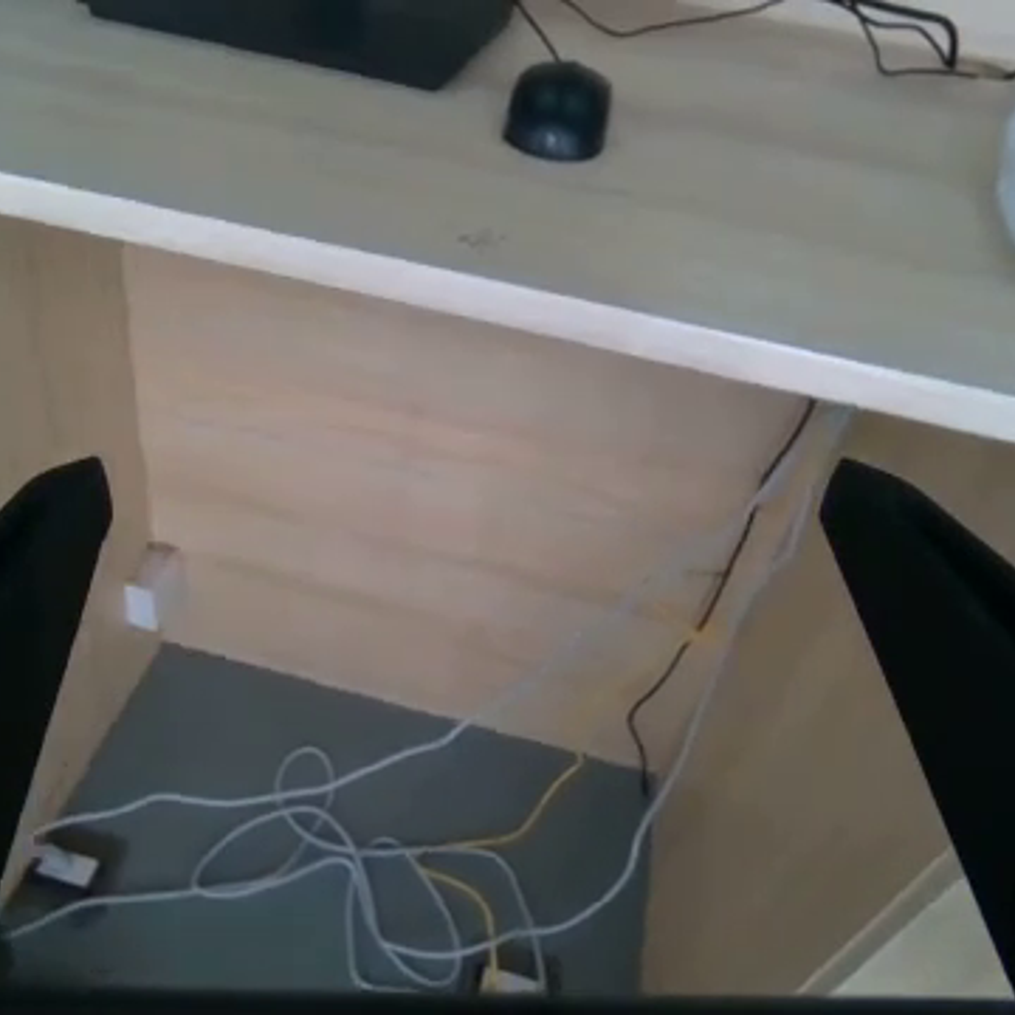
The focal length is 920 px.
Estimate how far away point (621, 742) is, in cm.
128.0
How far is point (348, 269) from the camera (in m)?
0.38
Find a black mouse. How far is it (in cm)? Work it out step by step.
Location: (559, 111)
Edges: (512, 103), (607, 119)
Apparent span = √((607 − 512)² + (119 − 103)²) = 96 px
Physical span ≈ 4.8 cm
Depth = focal length × physical span / apparent span = 920 × 4.8 / 96 = 46.0 cm
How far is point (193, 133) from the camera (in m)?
0.42
